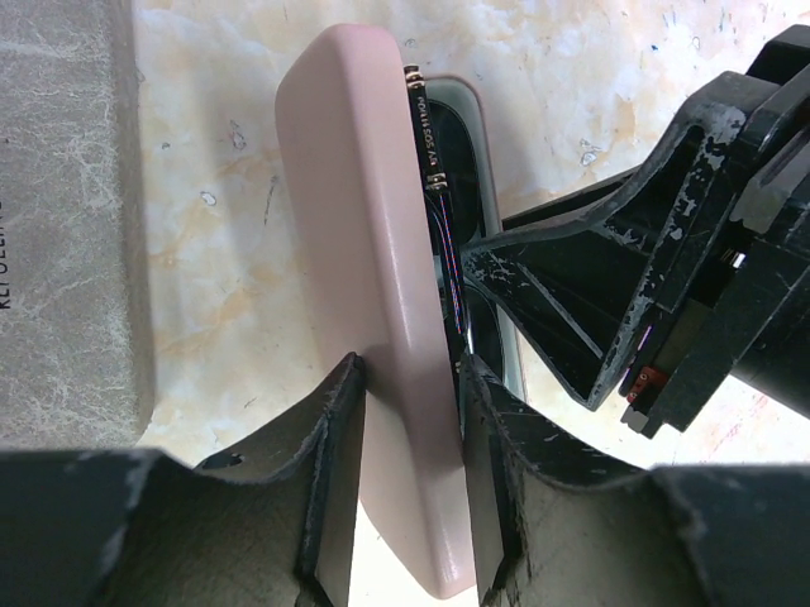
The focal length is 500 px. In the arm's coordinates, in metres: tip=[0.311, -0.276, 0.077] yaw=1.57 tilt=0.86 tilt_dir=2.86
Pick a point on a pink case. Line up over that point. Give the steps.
Pink case: at (342, 101)
Spot straight below the gripper: (414, 367)
Error right in the picture ≈ -0.024 m
Error up in the picture ≈ 0.070 m
Picture right, in the arm's axes = (cos(yaw), sin(yaw)) = (cos(1.57), sin(1.57)) = (0.001, 1.000)
Picture up, in the arm's axes = (-sin(yaw), cos(yaw)) = (-1.000, 0.001)
Move = error right · picture right + error up · picture up = -0.024 · (0.001, 1.000) + 0.070 · (-1.000, 0.001) = (-0.070, -0.024) m
Target = tip + move = (0.311, -0.276) + (-0.070, -0.024) = (0.241, -0.300) m
Distance to move = √((-0.070)² + (-0.024)²) = 0.074 m
Lined up before the move (within 0.02 m)? 0.074 ≥ 0.02, so no
